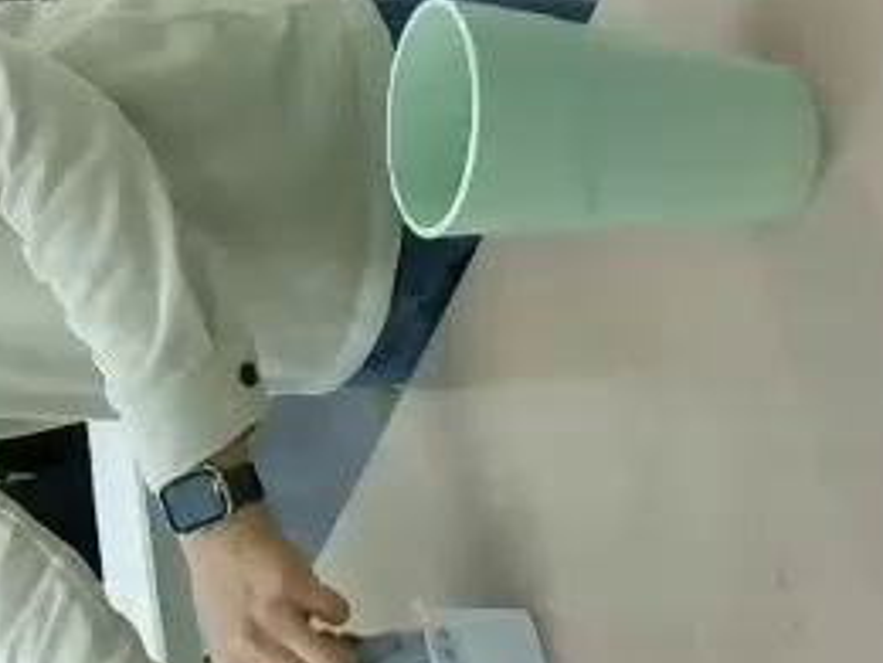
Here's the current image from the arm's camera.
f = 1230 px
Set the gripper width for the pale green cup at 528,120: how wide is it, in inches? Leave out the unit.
3
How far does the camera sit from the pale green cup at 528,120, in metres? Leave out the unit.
0.41
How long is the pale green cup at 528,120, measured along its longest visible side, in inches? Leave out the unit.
7
